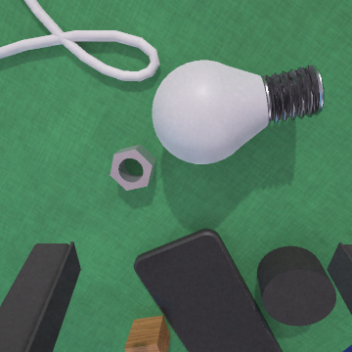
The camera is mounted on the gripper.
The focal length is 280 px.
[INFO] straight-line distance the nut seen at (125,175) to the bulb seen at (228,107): 0.092 m
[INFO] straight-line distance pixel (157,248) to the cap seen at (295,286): 0.098 m
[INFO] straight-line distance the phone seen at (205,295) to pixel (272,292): 0.054 m
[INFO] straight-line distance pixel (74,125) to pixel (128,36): 0.068 m
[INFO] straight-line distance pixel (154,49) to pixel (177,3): 0.028 m
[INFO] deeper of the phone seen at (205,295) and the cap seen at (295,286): the phone
